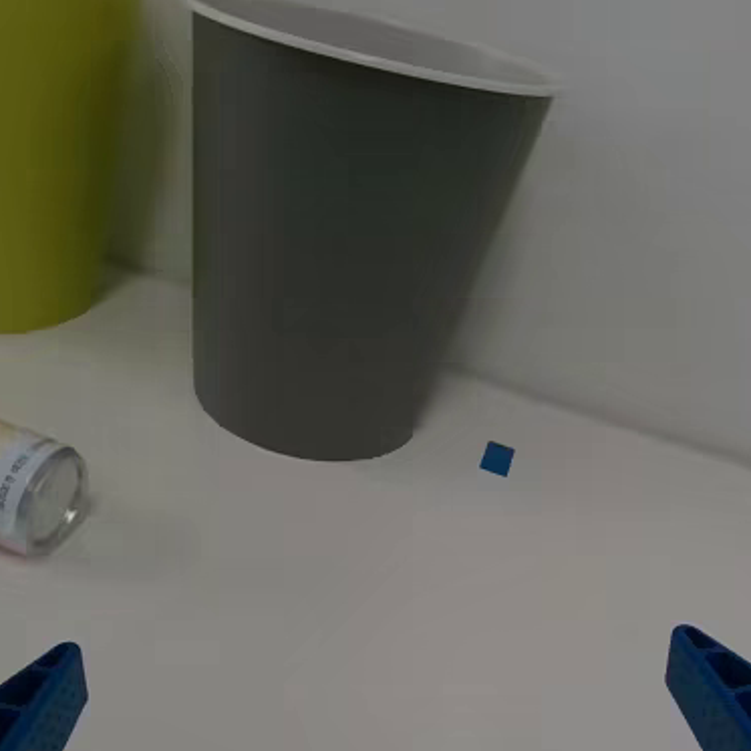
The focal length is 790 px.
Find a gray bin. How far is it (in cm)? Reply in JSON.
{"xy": [341, 268], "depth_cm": 40.4}
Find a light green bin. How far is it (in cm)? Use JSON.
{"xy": [1, 145], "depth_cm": 44.7}
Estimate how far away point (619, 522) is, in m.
0.499
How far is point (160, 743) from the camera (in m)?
0.300
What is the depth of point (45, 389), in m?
0.478
